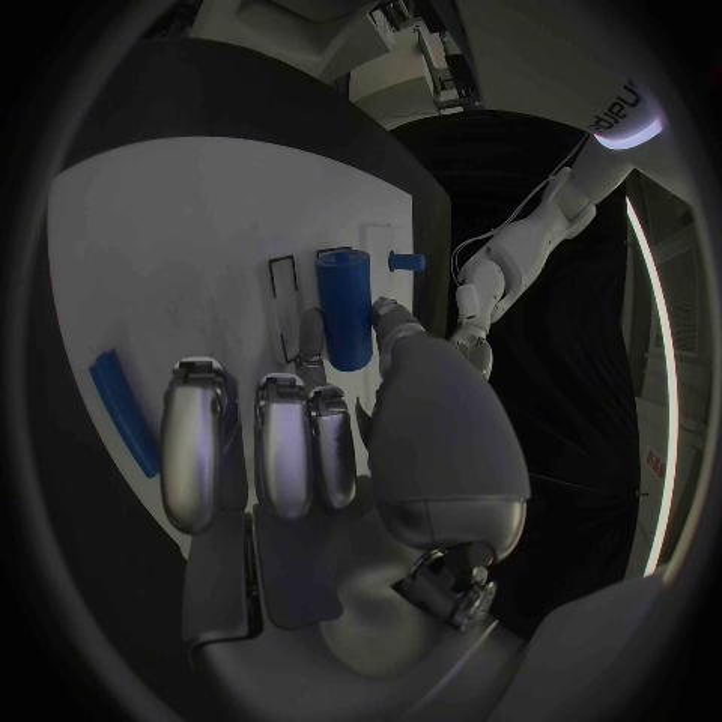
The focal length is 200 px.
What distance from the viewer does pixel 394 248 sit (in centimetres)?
25.0

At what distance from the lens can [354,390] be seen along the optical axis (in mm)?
223

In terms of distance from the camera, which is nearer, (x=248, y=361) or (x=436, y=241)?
(x=248, y=361)

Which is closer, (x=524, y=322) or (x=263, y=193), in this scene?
(x=263, y=193)

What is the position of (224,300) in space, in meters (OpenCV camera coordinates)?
(-0.074, -0.028, 0.100)

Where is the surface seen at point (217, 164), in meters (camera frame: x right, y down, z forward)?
(-0.078, -0.089, 0.079)

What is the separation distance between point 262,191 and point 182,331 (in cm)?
8.4

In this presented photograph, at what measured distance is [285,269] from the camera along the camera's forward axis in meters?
0.128

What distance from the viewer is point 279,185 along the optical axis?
0.373ft

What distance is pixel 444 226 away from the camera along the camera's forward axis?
462mm

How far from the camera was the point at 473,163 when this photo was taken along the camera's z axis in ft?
2.586

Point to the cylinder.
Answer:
(345, 309)

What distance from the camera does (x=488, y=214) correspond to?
0.808 meters

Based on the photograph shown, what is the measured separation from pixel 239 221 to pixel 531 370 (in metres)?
1.003

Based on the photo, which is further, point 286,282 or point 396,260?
point 396,260

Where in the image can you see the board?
[167, 256]

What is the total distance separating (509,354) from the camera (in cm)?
71.5

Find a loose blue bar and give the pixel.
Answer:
[121, 411]

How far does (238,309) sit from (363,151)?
0.189 meters

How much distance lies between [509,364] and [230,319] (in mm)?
956
